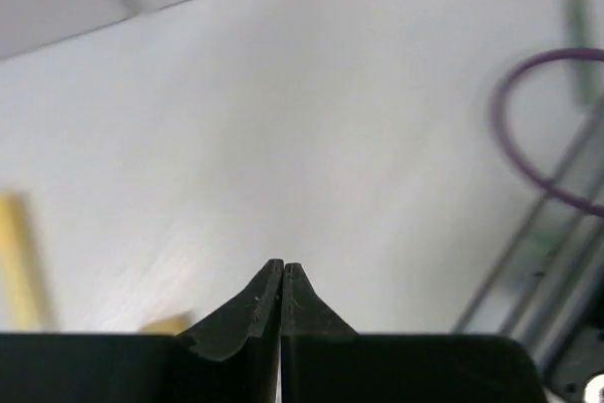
> From the wrist camera view, is the yellow marker at x=7, y=232 on the gripper's left side?
Yes
> The yellow marker at x=7, y=232 — how far ahead of the fingertips along the approach axis? (Unit: centimeters)
10.0
